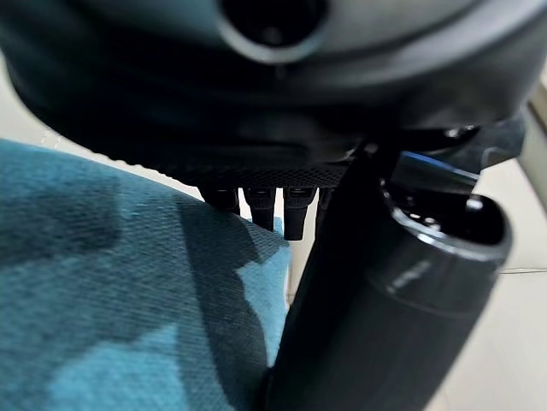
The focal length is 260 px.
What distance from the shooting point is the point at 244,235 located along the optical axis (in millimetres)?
116

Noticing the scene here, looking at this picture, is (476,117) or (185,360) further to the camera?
(185,360)

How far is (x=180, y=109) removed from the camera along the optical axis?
0.170 ft

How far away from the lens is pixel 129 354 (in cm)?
7.2

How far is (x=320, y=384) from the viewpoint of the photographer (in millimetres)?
65

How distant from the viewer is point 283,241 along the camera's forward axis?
0.455ft

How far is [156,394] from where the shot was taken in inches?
2.75

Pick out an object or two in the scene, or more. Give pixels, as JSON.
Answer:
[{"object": "blue cushion", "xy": [120, 291]}]

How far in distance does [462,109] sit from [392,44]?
0.063ft

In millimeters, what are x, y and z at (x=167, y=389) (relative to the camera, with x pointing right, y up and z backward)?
(-33, -48, -72)

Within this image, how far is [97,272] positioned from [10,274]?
1.8cm

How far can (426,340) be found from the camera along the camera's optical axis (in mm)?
55

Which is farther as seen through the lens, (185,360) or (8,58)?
(185,360)

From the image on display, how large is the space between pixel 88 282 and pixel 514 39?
10.8cm

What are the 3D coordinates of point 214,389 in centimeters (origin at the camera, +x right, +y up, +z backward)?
(-2.2, -5.3, -7.9)

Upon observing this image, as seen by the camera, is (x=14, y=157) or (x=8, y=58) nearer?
(x=8, y=58)

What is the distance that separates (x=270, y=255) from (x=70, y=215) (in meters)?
0.075

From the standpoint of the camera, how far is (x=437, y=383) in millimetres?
62
